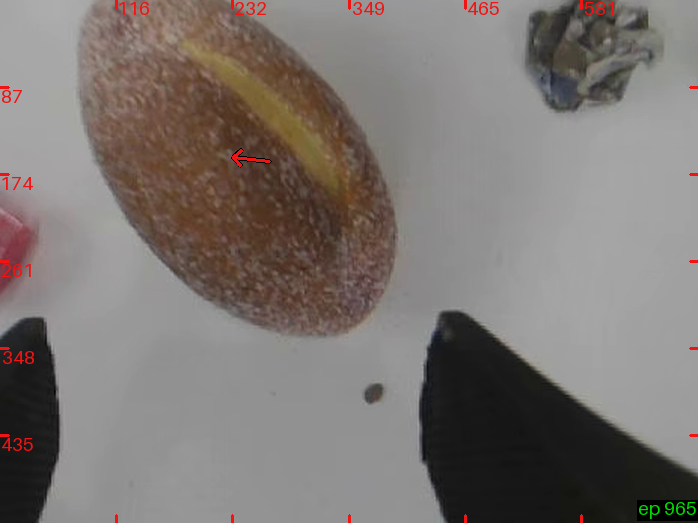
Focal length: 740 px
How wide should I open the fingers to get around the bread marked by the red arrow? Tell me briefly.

5.9 centimetres

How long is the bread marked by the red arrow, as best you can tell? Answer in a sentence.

It comes to about 11.2 centimetres.

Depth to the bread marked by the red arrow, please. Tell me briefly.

17.2 centimetres or so.

